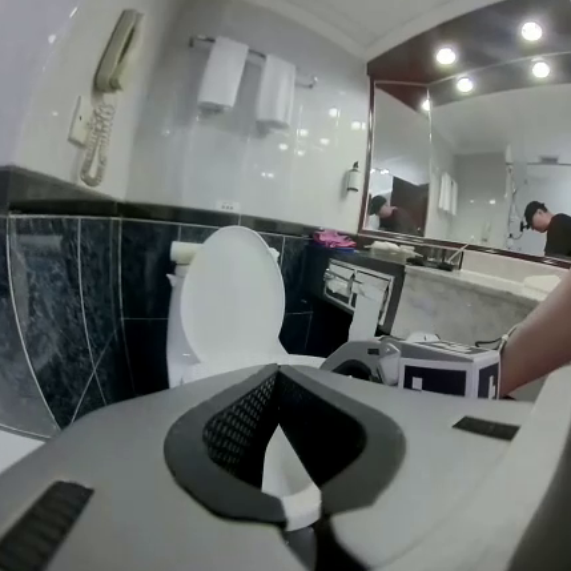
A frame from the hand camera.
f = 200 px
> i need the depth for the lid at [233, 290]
The depth is 0.653 m.
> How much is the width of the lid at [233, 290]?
About 0.344 m across.
